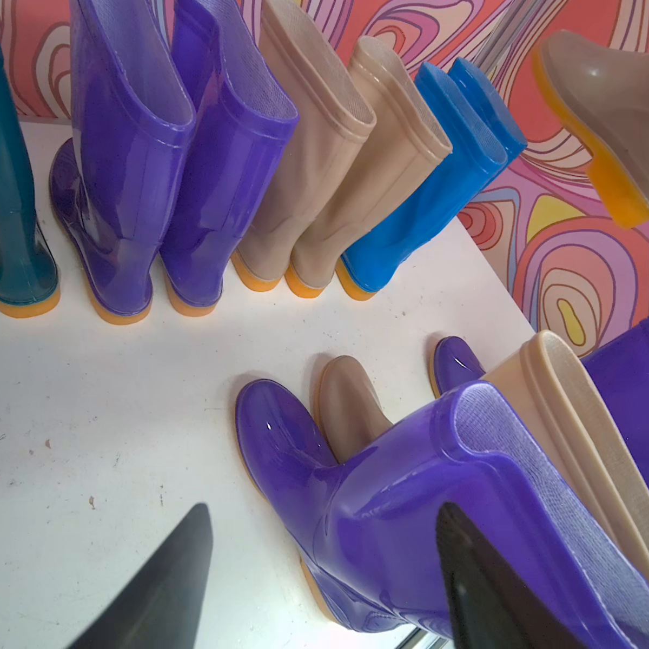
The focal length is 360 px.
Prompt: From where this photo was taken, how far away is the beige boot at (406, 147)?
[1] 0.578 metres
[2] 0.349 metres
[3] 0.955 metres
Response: [2]

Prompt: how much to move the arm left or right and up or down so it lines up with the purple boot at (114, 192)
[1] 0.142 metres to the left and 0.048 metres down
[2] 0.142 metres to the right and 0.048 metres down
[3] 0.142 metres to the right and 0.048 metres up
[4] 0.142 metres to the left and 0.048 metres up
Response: [4]

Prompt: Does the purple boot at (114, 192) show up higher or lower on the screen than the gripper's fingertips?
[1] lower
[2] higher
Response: [2]

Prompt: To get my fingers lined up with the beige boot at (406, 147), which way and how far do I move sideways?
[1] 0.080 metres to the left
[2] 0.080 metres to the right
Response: [2]

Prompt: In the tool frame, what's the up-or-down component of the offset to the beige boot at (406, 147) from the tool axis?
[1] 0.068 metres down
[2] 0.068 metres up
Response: [2]

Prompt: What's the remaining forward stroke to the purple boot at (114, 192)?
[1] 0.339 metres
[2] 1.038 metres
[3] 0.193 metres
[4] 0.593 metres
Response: [3]

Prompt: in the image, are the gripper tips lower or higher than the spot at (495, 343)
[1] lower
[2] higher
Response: [1]

